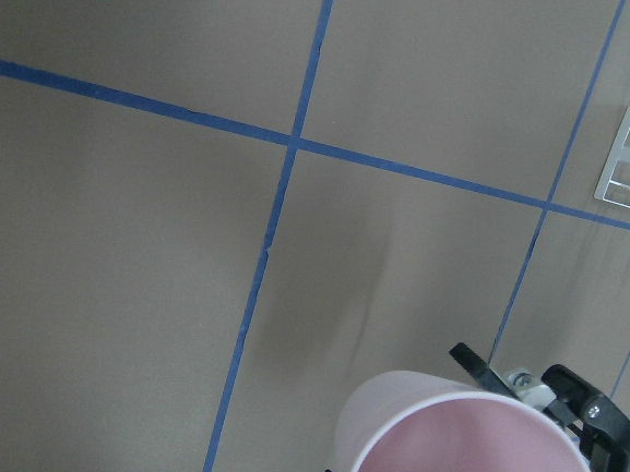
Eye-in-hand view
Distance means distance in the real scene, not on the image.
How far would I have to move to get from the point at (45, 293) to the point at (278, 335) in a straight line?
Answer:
approximately 8.7 inches
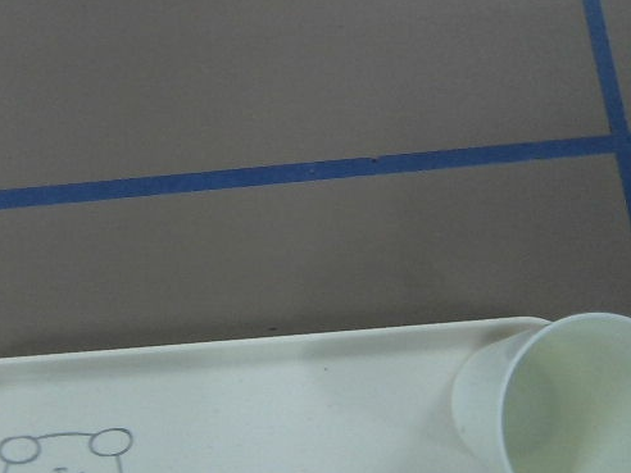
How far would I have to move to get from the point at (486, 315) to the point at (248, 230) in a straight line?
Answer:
approximately 4.9 inches
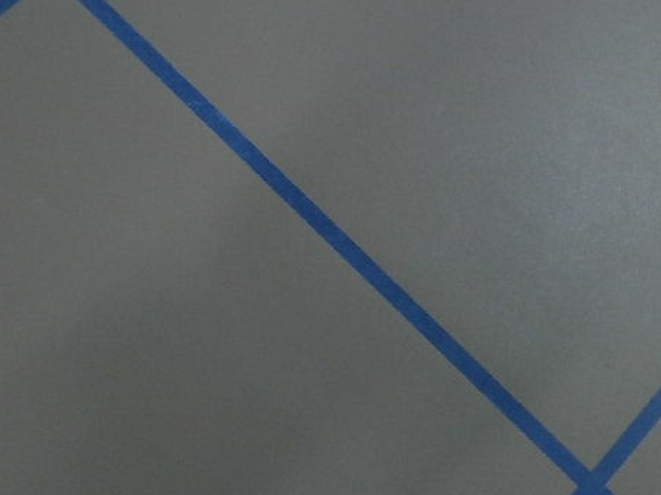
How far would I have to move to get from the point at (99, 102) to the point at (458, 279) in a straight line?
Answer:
approximately 8.2 inches
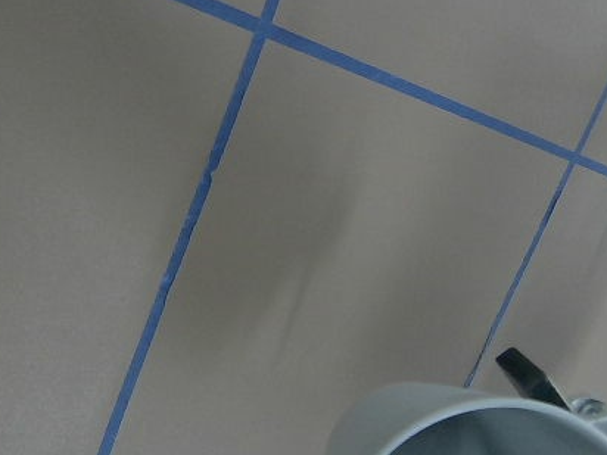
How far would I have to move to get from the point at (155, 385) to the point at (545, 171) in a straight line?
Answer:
approximately 16.5 inches
